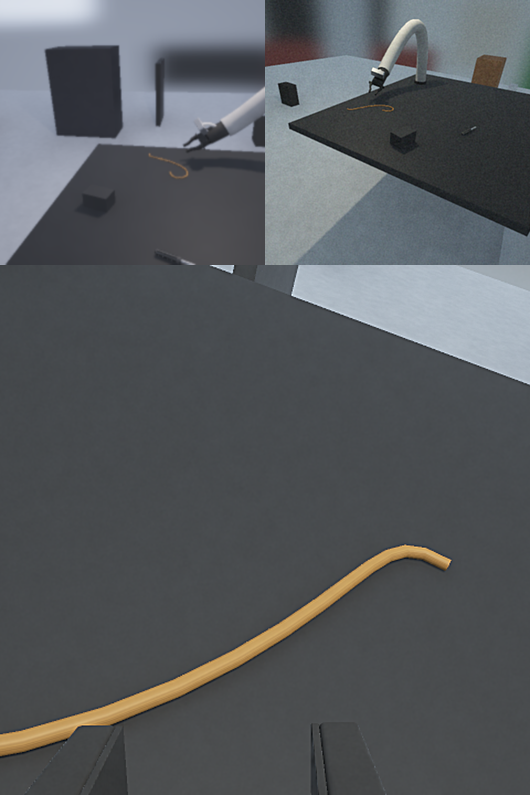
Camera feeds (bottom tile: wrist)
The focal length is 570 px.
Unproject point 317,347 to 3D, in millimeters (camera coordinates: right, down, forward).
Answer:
(35, -121, 379)

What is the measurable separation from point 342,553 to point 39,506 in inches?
4.40

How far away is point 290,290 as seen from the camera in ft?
7.903

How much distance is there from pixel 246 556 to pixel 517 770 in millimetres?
109

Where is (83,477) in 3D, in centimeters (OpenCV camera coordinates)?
(-6.9, -2.0, 22.2)

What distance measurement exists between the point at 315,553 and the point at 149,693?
0.089 metres

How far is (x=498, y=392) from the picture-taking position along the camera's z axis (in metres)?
0.392

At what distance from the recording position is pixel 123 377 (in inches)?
11.39

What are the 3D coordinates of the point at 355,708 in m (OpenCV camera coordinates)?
(0.027, 0.053, 0.168)

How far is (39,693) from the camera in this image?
0.152 meters

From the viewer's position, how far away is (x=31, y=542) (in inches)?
7.53

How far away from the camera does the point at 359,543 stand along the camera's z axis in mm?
229

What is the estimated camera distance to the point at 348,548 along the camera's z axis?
0.738ft

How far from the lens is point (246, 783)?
0.145m

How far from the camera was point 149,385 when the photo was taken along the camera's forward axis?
0.946 ft
